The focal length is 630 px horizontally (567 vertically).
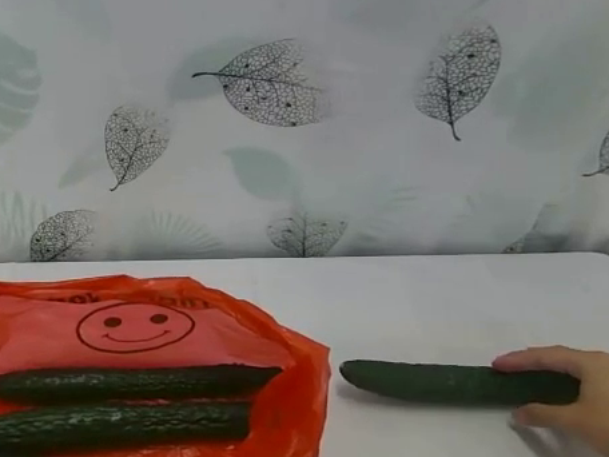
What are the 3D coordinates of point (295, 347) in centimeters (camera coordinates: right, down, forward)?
(-0.7, 9.2, 45.6)

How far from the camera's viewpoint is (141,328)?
0.559 meters

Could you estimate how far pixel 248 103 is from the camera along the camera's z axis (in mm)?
645

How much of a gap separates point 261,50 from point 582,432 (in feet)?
1.433

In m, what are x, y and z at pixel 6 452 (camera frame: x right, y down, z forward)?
(-0.242, 0.208, 0.490)

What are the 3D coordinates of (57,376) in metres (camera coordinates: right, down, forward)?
(-0.216, 0.149, 0.537)

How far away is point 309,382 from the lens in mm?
459

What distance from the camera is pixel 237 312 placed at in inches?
19.17

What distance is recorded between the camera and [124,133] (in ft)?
1.987

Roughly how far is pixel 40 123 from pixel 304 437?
412 millimetres

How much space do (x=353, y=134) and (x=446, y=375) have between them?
27.2 cm

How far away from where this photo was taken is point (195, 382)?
0.577 meters

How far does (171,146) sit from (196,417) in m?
0.306

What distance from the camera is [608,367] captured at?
565 millimetres

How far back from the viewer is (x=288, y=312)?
0.686 m

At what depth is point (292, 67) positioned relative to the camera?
2.053 ft
